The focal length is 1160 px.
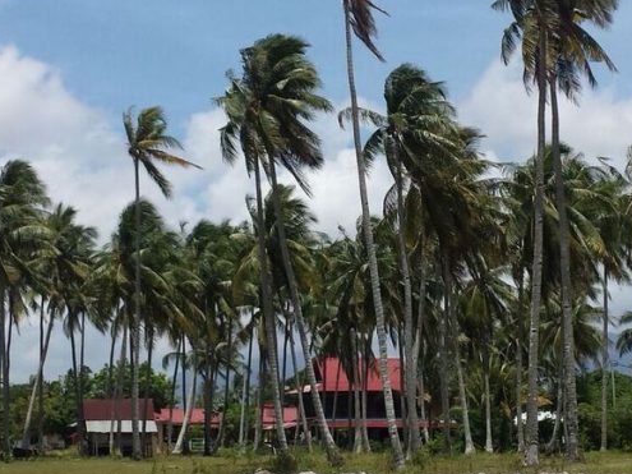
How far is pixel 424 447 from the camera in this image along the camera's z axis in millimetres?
49523

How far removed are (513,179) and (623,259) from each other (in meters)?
11.6

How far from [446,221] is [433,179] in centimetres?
225

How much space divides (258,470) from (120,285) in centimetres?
2602

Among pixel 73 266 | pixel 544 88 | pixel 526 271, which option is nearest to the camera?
pixel 544 88

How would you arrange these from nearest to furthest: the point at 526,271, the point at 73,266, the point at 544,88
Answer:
1. the point at 544,88
2. the point at 526,271
3. the point at 73,266

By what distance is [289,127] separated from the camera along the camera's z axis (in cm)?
3791

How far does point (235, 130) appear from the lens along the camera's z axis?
1573 inches

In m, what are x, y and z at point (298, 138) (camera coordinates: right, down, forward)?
(-0.59, -3.20, 38.00)

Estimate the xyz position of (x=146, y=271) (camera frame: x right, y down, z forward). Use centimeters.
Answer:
(-836, 169, 5684)

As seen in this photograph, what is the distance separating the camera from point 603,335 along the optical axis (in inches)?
2594

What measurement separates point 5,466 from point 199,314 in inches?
682

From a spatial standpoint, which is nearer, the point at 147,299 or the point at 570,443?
the point at 570,443

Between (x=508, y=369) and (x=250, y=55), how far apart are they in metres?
45.3

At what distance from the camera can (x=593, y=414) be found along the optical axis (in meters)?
77.5

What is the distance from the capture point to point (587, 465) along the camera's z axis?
1283 inches

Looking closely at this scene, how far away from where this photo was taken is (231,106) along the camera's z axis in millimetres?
38508

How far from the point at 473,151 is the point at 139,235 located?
54.1 feet

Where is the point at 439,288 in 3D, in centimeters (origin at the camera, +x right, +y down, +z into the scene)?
(612, 255, 5861)

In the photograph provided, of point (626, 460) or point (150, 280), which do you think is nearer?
point (626, 460)

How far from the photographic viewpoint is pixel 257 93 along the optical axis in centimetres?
3778

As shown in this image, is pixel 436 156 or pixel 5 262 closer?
pixel 436 156

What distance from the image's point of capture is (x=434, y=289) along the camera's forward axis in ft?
194
